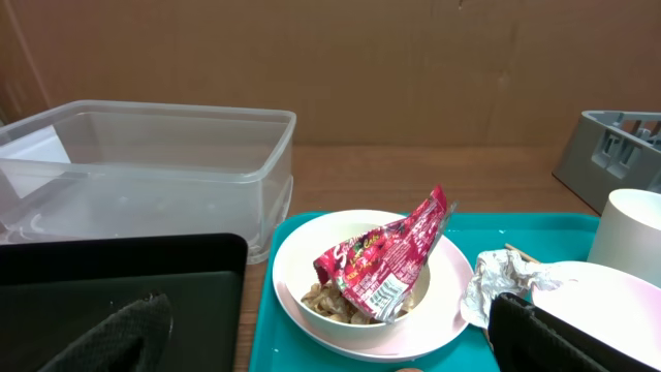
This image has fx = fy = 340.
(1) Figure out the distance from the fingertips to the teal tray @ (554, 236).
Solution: 402 millimetres
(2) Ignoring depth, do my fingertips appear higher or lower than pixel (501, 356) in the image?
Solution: higher
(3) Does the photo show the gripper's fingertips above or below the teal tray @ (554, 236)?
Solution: below
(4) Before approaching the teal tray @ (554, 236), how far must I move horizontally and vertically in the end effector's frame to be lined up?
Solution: right: 264 millimetres and down: 155 millimetres
